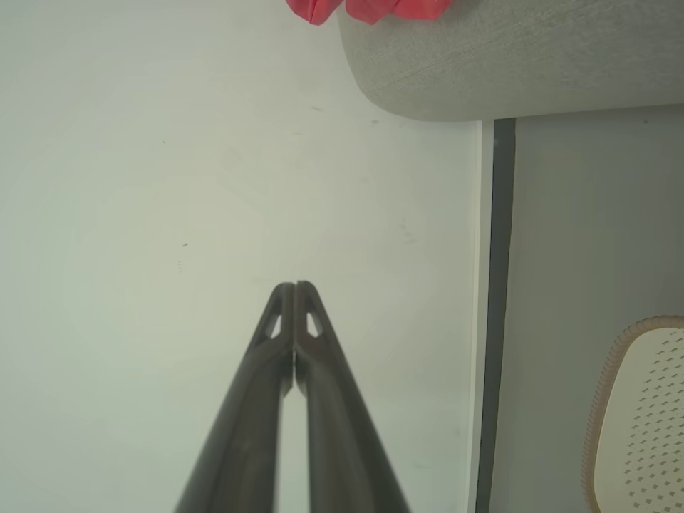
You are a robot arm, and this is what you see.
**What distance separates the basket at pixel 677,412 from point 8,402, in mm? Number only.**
1006

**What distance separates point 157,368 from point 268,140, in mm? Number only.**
455

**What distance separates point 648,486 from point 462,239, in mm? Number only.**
447

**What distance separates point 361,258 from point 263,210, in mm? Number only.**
200

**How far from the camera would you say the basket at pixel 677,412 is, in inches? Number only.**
16.1

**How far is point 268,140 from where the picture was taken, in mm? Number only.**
576

